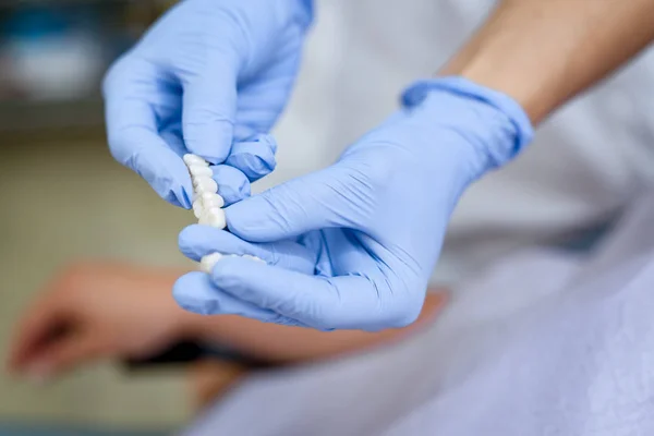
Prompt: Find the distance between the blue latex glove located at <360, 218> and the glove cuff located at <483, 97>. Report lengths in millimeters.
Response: Roughly 98 mm in a straight line.

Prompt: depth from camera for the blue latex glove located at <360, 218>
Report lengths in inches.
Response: I'd estimate 19.4 in.

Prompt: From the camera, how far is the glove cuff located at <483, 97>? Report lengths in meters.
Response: That's 0.535 m.

